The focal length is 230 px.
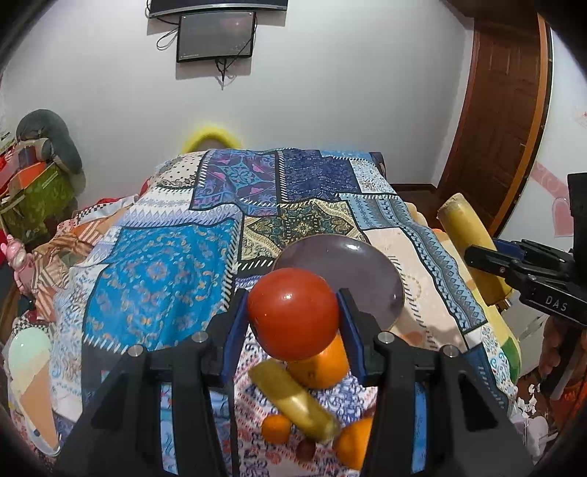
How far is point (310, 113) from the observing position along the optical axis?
1.25 meters

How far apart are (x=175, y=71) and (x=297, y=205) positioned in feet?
3.54

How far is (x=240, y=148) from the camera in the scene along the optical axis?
4.145 ft

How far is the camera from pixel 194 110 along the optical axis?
102.1 centimetres

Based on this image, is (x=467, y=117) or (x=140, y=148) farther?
(x=467, y=117)

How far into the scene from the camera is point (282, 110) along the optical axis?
119.1 cm

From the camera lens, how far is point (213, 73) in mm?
922

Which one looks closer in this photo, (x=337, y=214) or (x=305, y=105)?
(x=337, y=214)

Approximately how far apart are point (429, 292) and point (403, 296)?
80mm

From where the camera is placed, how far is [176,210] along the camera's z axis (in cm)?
40.8

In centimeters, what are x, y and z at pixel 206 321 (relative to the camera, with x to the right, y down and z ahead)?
(-11.0, 10.7, 25.4)

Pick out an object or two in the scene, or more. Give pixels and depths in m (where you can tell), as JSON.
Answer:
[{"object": "brown plate", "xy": [367, 268], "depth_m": 0.349}, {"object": "red tomato", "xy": [293, 312], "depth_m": 0.093}, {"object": "patchwork bedspread", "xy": [157, 271], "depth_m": 0.276}, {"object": "wooden door", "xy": [506, 109]}]

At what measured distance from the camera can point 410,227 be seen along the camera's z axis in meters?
0.46

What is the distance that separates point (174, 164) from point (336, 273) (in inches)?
18.78

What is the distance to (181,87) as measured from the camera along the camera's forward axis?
909 millimetres

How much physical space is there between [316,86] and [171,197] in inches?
45.50

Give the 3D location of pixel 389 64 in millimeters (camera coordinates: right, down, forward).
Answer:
(660, -1196, 1120)
